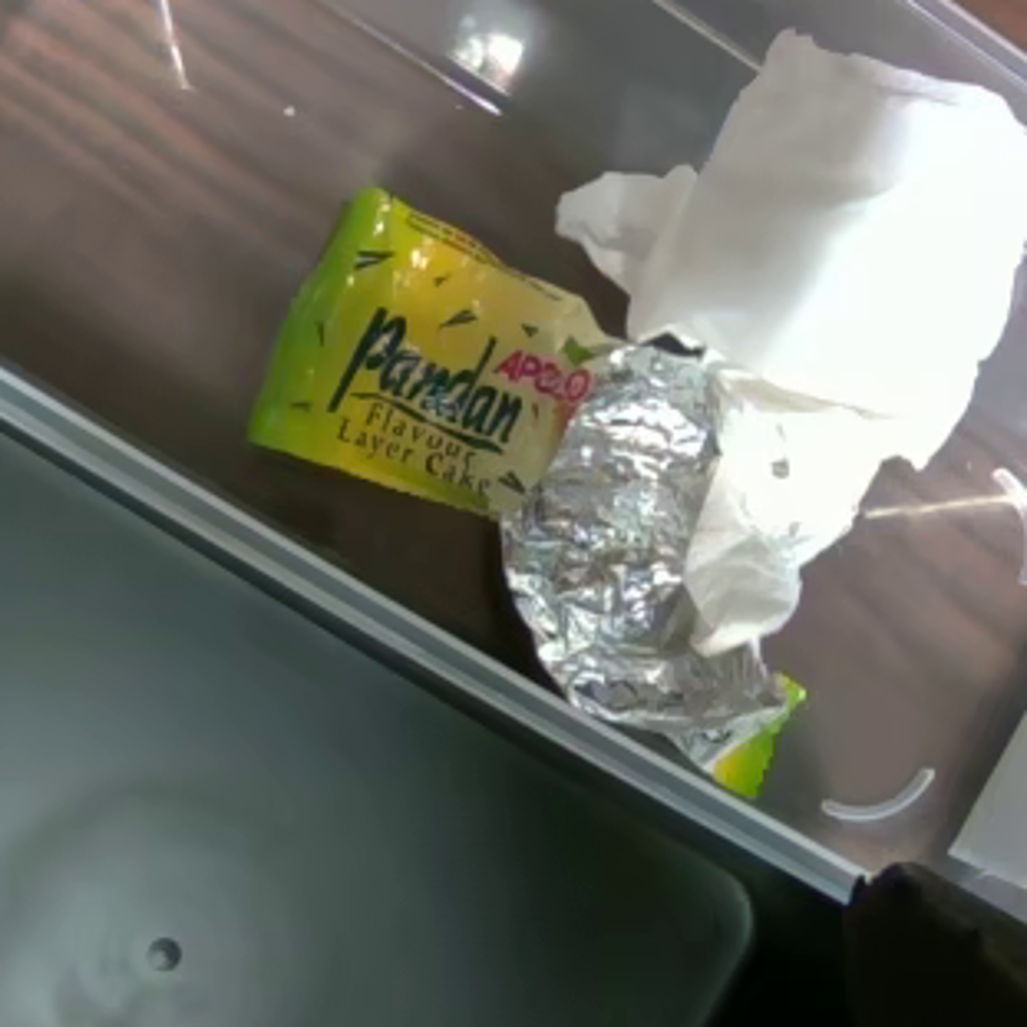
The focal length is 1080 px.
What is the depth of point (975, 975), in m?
0.077
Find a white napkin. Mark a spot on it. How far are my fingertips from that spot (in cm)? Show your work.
Where the fingertips would meet: pixel (390, 926), depth ≈ 9.5 cm
White napkin: pixel (814, 259), depth ≈ 20.0 cm
Ahead = object depth - fingertip depth = 20.0 - 9.5 = 10.5 cm
Right of the fingertips ≈ 7.8 cm
Down from the fingertips ≈ -8.7 cm
Distance = √(ahead² + right² + down²) = √(10.5² + 7.8² + (-8.7)²) = 15.7 cm
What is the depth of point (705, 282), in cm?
21.3
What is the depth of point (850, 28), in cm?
17.7
